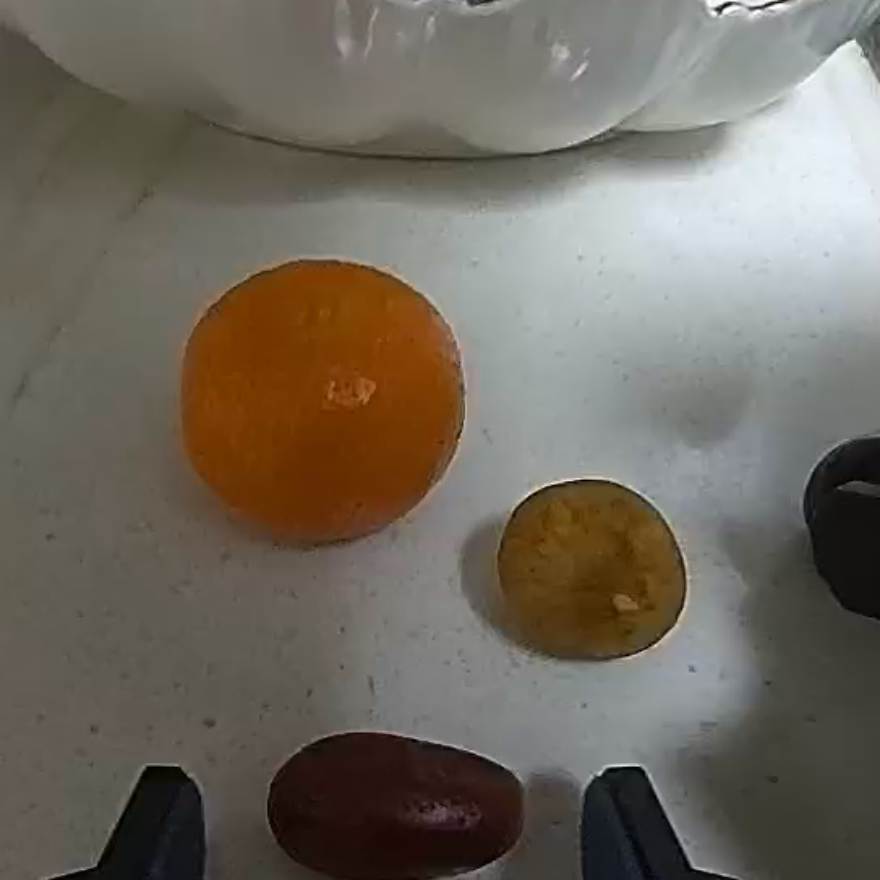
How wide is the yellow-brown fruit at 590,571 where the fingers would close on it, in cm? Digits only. 2.8
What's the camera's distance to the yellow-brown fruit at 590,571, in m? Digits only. 0.135
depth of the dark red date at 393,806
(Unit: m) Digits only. 0.120
